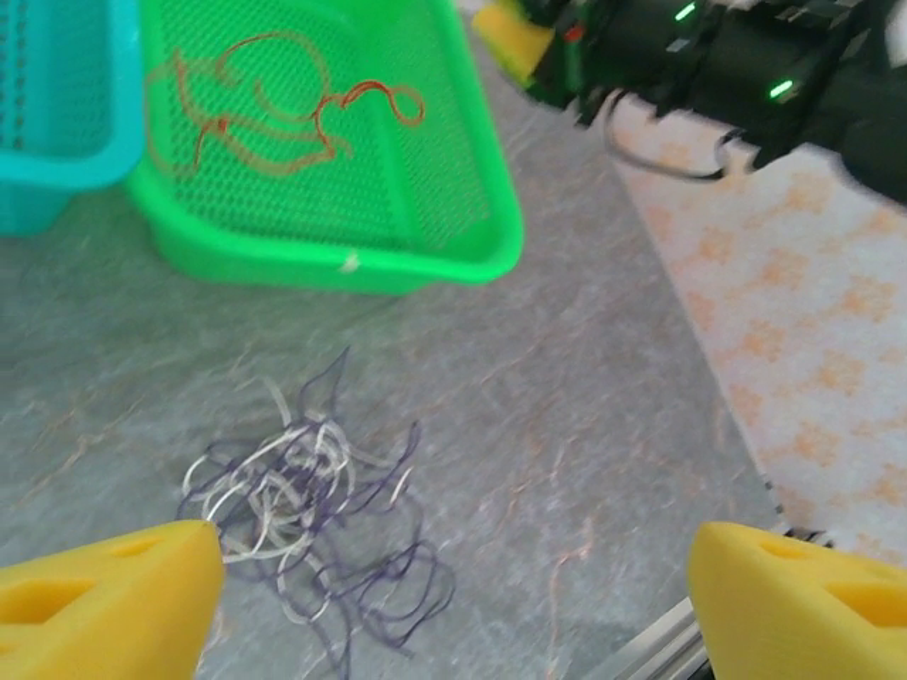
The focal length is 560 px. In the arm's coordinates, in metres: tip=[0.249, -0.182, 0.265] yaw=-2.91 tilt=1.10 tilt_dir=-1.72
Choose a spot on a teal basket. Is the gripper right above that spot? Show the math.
Teal basket: at (71, 53)
Going straight down, the gripper lands at: (155, 619)
Error right in the picture ≈ -0.124 m
Error up in the picture ≈ 0.285 m
Picture right, in the arm's axes = (cos(yaw), sin(yaw)) = (cos(-2.91), sin(-2.91)) = (-0.973, -0.230)
Picture up, in the arm's axes = (-sin(yaw), cos(yaw)) = (0.230, -0.973)
Move = error right · picture right + error up · picture up = -0.124 · (-0.973, -0.230) + 0.285 · (0.230, -0.973) = (0.186, -0.249) m
Target = tip + move = (0.249, -0.182) + (0.186, -0.249) = (0.435, -0.431) m
Distance to move = √(0.186² + (-0.249)²) = 0.311 m
Lined up (within 0.02 m)? 0.311 ≥ 0.02, so no
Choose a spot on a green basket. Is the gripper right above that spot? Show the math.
Green basket: at (411, 208)
Going straight down, the gripper lands at: (155, 619)
Error right in the picture ≈ 0.121 m
Error up in the picture ≈ 0.317 m
Picture right, in the arm's axes = (cos(yaw), sin(yaw)) = (cos(-2.91), sin(-2.91)) = (-0.973, -0.230)
Picture up, in the arm's axes = (-sin(yaw), cos(yaw)) = (0.230, -0.973)
Move = error right · picture right + error up · picture up = 0.121 · (-0.973, -0.230) + 0.317 · (0.230, -0.973) = (-0.045, -0.336) m
Target = tip + move = (0.249, -0.182) + (-0.045, -0.336) = (0.204, -0.518) m
Distance to move = √((-0.045)² + (-0.336)²) = 0.339 m
Lined up (within 0.02 m)? 0.339 ≥ 0.02, so no
